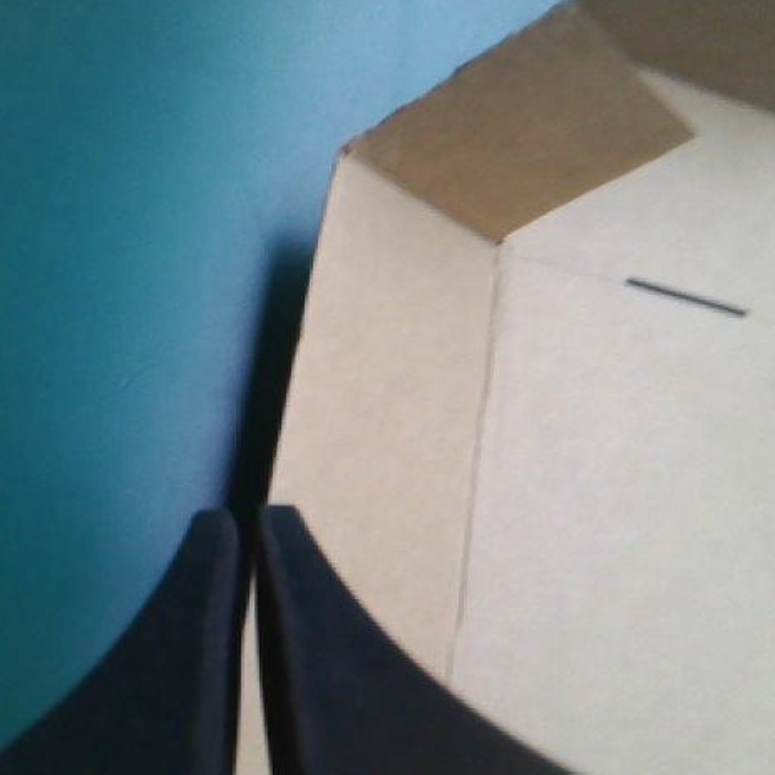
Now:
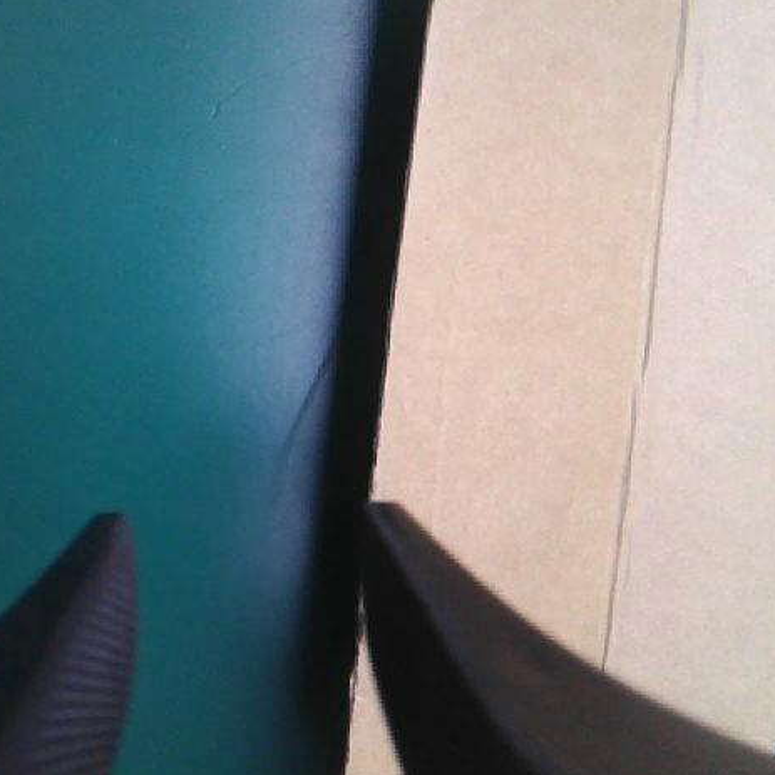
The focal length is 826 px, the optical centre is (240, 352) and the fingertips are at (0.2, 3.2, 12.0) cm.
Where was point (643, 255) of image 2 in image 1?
[457, 528]
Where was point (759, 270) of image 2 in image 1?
[548, 556]
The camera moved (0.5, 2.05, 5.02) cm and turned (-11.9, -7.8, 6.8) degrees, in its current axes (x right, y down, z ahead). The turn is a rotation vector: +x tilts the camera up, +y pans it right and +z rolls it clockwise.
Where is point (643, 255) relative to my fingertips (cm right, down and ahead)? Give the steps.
Same point in image 1: (457, 528)
Lens distortion: small
Without the rotation = (457, 528) rotated by (11.9, 7.8, -6.8) degrees = (587, 324)
Disparity in y = 324 − 255 = 69 px
Pixels from centre = 324 − 352 = -28 px
Depth = (focal length × move down − pixels from centre × move ahead) / disparity = (826 × 2.05 − (-28) × 5.02) / 69 = (1693.3 − (-140.56)) / 69 = 1833.86 / 69 = 26.6 cm
Right of the camera = (x − centre x) × depth / focal length = (643 − 240) × 26.6 / 826 = 13.0 cm
Down from the camera = (y − centre y) × depth / focal length = (255 − 352) × 26.6 / 826 = -3.1 cm
From the fingertips = (right, down, depth) − fingertips = (13.0, -3.1, 26.6) − (0.2, 3.2, 12.0) = (12.8, -6.3, 14.6) cm
Between the fingers? no
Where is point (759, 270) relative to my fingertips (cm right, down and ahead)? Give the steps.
Same point in image 1: (548, 556)
Lens distortion: small
Without the rotation = (548, 556) rotated by (11.9, 7.8, -6.8) degrees = (687, 342)
Disparity in x = 687 − 759 = -72 px
Pixels from centre = 687 − 240 = 447 px
Depth = (focal length × move right − pixels from centre × move ahead) / disparity = (826 × 0.5 − 447 × 5.02) / (-72) = (413 − 2243.94) / (-72) = -1830.94 / (-72) = 25.4 cm
Right of the camera ≈ 15.8 cm
Down from the camera ≈ -2.5 cm
From the fingertips = (right, down, depth) − fingertips = (15.8, -2.5, 25.4) − (0.2, 3.2, 12.0) = (15.6, -5.7, 13.4) cm
Between the fingers? no
